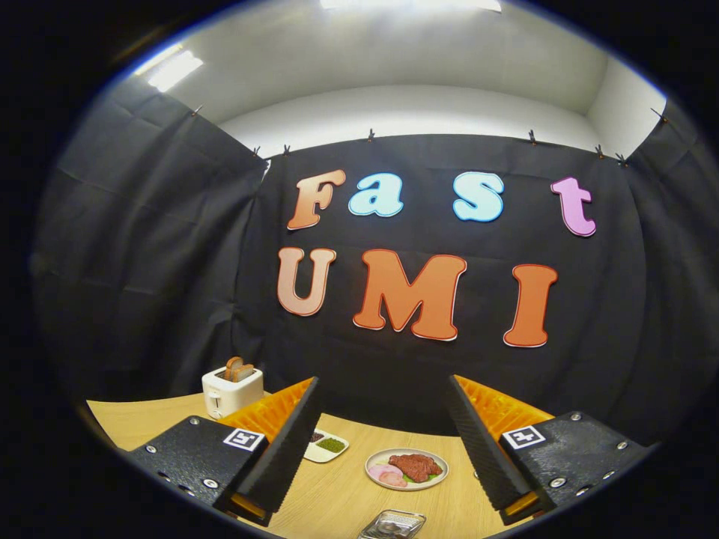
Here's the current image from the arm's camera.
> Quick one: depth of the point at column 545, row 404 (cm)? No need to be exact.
50 cm.
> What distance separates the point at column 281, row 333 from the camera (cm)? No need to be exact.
98 cm.
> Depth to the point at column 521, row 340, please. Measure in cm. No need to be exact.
59 cm.
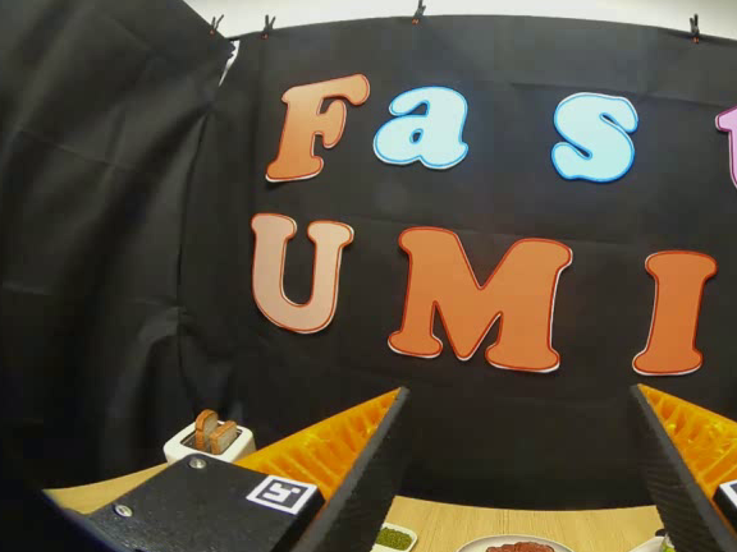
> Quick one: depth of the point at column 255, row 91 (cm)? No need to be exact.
112 cm.
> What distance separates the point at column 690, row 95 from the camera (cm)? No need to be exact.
62 cm.
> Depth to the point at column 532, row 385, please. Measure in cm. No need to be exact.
76 cm.
